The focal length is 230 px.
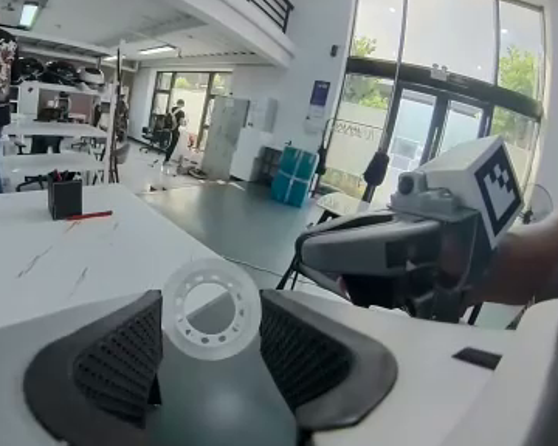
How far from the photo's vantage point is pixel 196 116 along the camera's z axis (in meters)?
5.08

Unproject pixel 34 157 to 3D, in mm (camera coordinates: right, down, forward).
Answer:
(-2647, -635, 1603)

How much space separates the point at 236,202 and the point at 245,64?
3294 mm

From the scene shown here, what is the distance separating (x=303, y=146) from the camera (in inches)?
172.82

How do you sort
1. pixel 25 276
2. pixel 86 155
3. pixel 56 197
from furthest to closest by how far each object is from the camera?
pixel 86 155, pixel 56 197, pixel 25 276

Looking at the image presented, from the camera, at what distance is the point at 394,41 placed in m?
3.48

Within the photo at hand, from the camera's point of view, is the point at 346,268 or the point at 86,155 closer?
the point at 346,268

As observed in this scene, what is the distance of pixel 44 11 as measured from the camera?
1.48m

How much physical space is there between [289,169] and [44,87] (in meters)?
3.33

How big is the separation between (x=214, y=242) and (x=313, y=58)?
390.7 cm

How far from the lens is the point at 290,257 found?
7.642 ft

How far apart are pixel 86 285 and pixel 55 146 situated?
306.9cm

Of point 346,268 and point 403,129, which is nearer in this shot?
point 346,268

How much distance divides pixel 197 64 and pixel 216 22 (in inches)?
112.06

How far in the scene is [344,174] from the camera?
4.45 meters

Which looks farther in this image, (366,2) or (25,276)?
(366,2)

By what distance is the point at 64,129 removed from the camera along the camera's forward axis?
148.8 cm

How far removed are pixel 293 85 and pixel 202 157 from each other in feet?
8.59

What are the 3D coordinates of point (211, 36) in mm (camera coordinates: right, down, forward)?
(-1073, -3501, 3413)

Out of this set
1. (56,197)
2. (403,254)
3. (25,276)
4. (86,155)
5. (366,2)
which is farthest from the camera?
(366,2)

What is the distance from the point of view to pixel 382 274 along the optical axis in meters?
0.19

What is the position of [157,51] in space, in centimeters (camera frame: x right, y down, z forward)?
(-237.6, -359.7, 360.7)

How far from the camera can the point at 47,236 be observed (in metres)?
0.40
